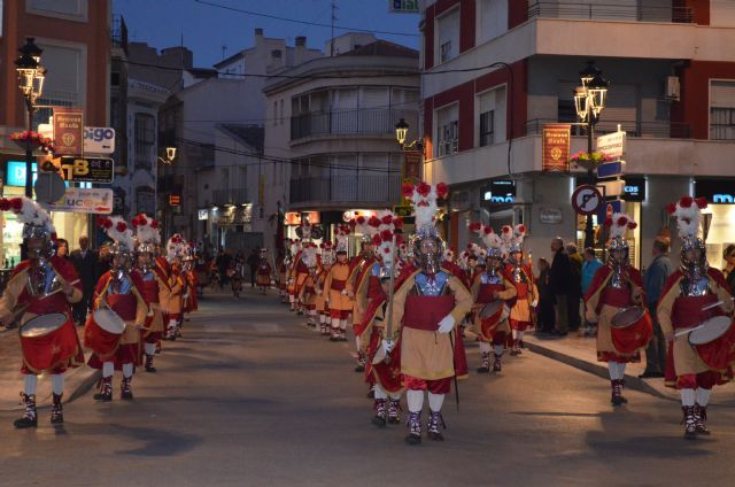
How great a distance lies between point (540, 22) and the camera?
32.8 meters

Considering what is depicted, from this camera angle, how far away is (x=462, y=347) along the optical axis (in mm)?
11602

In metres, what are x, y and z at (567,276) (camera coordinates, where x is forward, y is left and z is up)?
(24.94, -4.13, -0.67)

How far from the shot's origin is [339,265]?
84.1 feet

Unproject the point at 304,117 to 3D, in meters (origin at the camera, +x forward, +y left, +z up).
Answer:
(61.19, 3.17, 6.36)

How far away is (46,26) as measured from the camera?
118 feet

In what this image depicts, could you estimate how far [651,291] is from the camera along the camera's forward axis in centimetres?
1608

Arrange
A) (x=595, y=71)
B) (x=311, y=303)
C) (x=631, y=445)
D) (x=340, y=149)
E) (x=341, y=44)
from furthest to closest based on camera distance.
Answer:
(x=341, y=44) → (x=340, y=149) → (x=311, y=303) → (x=595, y=71) → (x=631, y=445)

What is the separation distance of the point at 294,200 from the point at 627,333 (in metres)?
49.0

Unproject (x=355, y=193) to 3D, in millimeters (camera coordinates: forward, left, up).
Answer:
(59125, 590, 2443)

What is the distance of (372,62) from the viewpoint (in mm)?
58219

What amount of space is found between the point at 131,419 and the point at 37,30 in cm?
2545

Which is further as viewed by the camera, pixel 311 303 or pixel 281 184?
pixel 281 184

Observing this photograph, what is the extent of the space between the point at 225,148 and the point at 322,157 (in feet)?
46.8

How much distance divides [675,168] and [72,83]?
59.8ft

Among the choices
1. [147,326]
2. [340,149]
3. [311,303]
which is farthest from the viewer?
[340,149]

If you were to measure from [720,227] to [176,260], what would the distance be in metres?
16.5

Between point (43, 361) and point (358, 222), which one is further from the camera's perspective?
point (358, 222)

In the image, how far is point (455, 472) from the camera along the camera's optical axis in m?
9.47

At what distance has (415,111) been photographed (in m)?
57.9

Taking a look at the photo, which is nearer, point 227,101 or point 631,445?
point 631,445

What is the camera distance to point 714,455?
10609 mm

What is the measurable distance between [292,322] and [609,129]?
10.5 m
